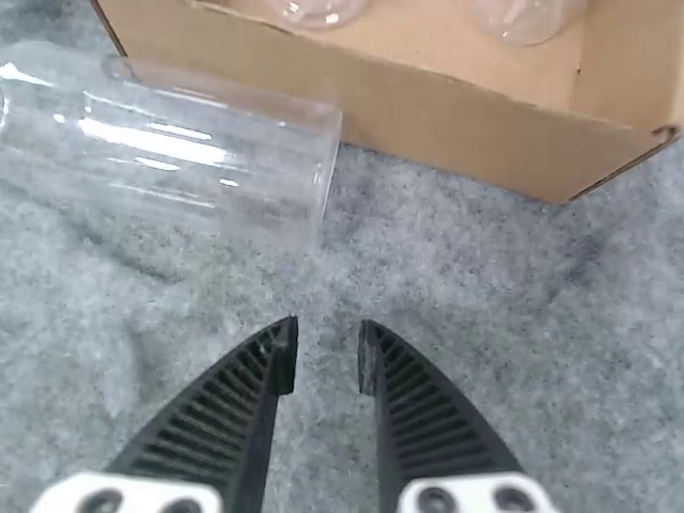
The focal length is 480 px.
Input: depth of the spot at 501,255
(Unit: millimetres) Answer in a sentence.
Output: The camera is separated from the spot at 501,255 by 167 millimetres.
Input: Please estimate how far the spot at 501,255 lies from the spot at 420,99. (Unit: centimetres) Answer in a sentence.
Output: distance from the spot at 501,255 to the spot at 420,99 is roughly 6.4 centimetres
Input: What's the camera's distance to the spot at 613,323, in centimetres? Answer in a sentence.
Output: In camera coordinates, the spot at 613,323 has a depth of 16.4 centimetres.
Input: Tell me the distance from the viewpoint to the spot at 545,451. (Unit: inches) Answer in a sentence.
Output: The spot at 545,451 has a depth from the camera of 6.1 inches.
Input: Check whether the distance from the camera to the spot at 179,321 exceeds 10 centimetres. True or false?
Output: True.
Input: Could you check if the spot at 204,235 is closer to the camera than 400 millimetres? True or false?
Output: True.
